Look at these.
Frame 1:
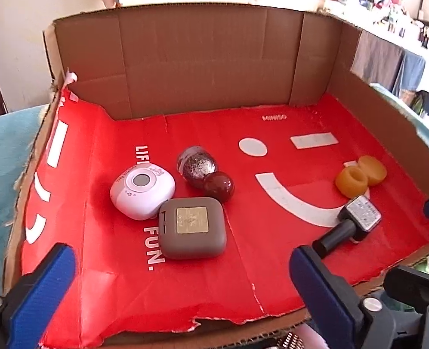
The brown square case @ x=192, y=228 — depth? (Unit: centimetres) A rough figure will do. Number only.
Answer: 19
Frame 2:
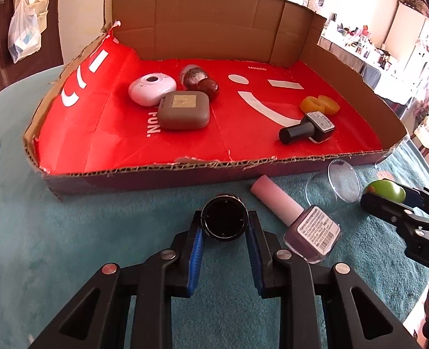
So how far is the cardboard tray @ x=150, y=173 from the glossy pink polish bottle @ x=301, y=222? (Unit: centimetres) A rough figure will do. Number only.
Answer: 10
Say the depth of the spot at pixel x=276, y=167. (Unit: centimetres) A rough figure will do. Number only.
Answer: 13
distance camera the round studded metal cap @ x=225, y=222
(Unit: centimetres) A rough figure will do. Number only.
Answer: 11
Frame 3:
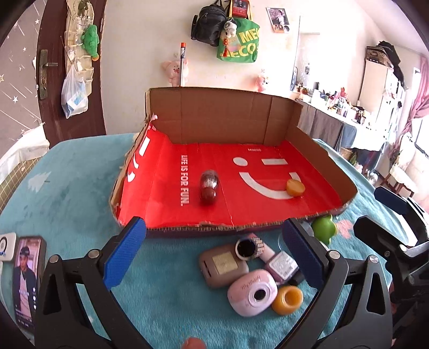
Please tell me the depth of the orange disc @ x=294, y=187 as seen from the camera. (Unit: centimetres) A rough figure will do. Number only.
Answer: 27
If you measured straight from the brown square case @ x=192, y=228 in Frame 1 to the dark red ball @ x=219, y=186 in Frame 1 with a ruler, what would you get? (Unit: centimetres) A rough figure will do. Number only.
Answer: 5
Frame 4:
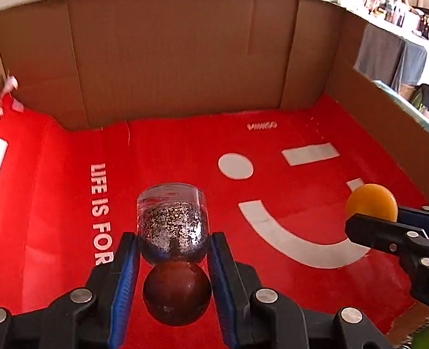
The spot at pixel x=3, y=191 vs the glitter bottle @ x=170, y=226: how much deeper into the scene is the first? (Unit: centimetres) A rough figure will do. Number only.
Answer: 5
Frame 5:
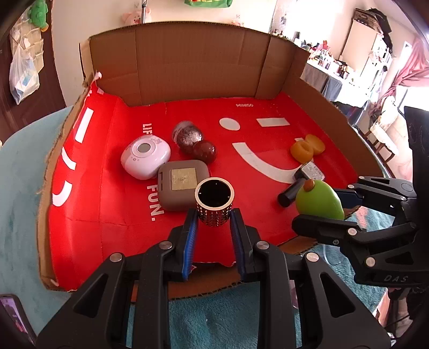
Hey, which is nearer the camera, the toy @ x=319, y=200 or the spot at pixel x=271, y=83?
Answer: toy @ x=319, y=200
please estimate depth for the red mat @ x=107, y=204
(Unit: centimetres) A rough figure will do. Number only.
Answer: 13
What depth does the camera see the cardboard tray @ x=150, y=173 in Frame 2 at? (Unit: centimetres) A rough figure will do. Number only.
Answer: 10
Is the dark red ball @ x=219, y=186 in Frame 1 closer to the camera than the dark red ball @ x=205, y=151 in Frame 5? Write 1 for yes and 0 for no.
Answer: 0
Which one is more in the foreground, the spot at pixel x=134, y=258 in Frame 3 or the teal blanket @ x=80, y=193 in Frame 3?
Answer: spot at pixel x=134, y=258 in Frame 3
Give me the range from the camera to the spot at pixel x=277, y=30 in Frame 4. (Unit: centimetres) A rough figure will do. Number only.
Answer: 26
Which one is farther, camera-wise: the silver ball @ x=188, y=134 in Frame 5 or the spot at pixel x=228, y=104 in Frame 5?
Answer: spot at pixel x=228, y=104 in Frame 5
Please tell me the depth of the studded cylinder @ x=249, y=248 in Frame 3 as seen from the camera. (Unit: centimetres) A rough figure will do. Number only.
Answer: 16
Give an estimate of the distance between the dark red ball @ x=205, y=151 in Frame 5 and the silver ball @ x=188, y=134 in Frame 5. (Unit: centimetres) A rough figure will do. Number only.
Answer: 3
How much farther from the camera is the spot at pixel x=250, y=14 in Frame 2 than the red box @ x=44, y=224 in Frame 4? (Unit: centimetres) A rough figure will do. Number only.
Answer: 7
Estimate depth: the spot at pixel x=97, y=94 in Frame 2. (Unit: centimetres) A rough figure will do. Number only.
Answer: 16
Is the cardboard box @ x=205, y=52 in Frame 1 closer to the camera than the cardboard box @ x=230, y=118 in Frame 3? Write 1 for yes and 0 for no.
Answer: 1
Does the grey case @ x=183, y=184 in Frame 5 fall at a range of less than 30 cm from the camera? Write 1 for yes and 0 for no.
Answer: 1
